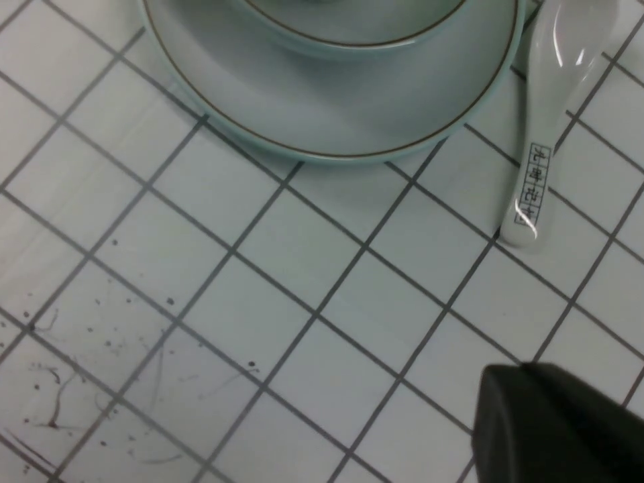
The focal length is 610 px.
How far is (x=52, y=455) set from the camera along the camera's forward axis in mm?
246

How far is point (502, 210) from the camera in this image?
0.299 m

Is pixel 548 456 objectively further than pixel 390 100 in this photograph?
No

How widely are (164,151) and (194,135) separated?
0.016 metres

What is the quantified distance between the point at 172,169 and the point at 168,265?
4.4 cm

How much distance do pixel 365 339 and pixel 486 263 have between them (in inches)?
2.73

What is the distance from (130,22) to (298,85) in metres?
0.083

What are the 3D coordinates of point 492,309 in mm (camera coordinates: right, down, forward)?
(80, 32, 290)

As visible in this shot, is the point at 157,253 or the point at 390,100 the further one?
the point at 390,100

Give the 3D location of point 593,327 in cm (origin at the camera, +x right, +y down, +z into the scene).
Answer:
(13.0, 4.1, 29.7)

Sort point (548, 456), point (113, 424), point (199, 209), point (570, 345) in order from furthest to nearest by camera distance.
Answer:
point (570, 345), point (199, 209), point (113, 424), point (548, 456)

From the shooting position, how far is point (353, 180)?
289mm

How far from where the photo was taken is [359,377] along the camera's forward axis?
27.4 cm

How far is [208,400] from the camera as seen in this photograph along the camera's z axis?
26.1cm

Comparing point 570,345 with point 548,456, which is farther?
point 570,345

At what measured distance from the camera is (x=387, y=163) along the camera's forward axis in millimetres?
293

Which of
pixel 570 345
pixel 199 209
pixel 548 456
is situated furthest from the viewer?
pixel 570 345

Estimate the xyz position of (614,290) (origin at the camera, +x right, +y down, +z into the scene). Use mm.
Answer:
(142, 24, 302)

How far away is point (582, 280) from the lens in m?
0.300

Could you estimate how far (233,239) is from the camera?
27.4cm

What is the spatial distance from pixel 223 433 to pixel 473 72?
0.199 m

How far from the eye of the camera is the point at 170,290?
0.265m

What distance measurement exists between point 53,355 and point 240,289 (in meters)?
0.083
